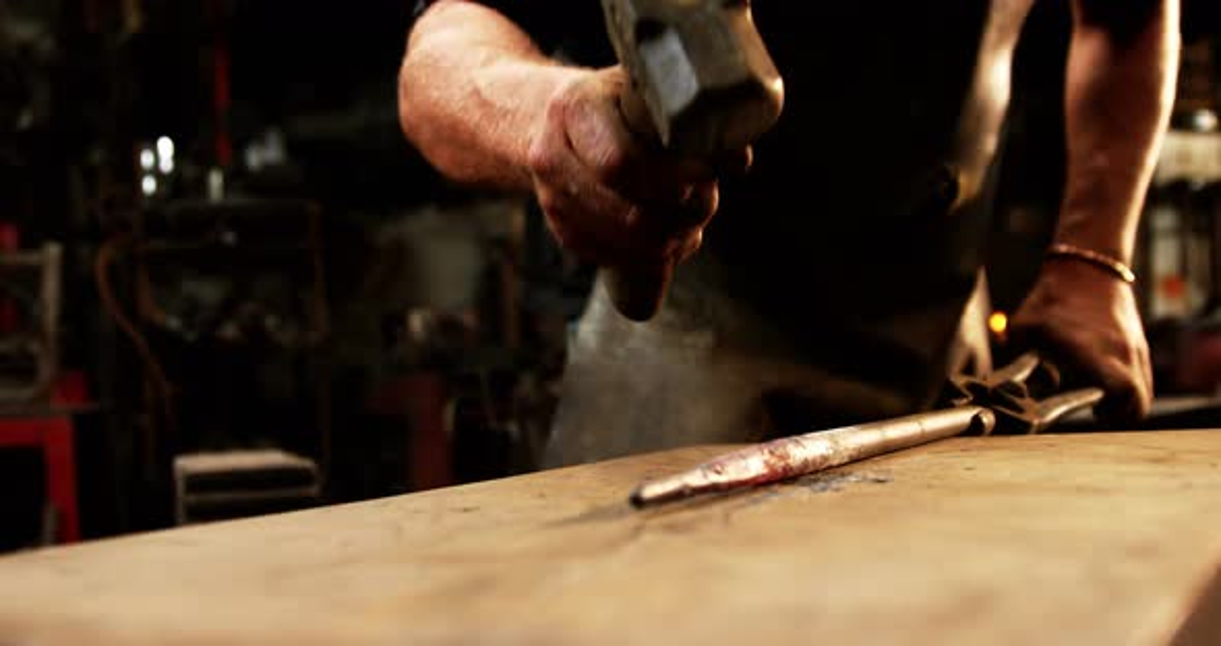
Question: Please estimate the real-world length of the beaded bracelet, taking its longest visible dimension.
Answer: 7 cm.

Question: Width of the wooden hammer handle please.
Answer: 4 cm.

Question: Depth reading at the wooden hammer handle?
Answer: 91 cm.

